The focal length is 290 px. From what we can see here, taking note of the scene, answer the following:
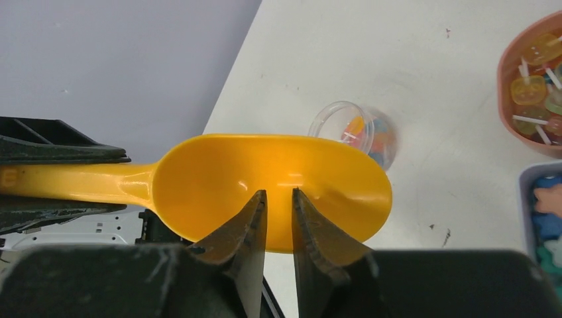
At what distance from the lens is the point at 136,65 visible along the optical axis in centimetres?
65.3

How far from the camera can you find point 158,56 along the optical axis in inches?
26.11

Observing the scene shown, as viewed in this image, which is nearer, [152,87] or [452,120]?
[452,120]

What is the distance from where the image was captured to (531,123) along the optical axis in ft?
0.69

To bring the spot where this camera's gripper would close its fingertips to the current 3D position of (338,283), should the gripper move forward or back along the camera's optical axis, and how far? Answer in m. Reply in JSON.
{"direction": "back", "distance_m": 0.105}

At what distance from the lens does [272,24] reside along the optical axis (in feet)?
1.99

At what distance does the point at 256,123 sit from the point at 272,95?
0.06m

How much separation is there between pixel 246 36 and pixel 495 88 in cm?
56.5

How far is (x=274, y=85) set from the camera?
549 mm

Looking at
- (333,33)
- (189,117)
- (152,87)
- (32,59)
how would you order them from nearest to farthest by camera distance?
(333,33), (32,59), (152,87), (189,117)

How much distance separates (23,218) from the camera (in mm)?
152

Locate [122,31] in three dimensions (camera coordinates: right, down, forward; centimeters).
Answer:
(-34.0, -27.9, 60.8)

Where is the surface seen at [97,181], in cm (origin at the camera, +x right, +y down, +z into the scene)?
(-9.9, 1.1, 15.2)

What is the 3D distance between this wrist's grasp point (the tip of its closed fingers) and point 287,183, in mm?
9

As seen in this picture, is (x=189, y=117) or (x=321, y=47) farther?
(x=189, y=117)

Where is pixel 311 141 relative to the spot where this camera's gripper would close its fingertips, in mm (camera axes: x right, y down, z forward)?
(16, -28, -7)

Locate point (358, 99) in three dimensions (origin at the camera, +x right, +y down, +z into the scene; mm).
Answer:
(103, -82, 380)

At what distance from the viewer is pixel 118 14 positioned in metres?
0.59

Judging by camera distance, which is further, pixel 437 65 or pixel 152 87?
pixel 152 87

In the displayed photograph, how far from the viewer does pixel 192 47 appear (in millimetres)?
685

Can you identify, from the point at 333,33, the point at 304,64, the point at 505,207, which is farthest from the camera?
the point at 304,64

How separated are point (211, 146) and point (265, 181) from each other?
3.4 cm

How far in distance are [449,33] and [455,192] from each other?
17.1cm

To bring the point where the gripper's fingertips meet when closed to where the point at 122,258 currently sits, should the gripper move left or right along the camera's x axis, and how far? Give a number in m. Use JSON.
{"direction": "left", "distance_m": 0.017}

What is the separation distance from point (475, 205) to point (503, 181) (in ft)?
0.10

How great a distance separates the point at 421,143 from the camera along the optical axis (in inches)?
11.88

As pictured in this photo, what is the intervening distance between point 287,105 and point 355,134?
20.4 centimetres
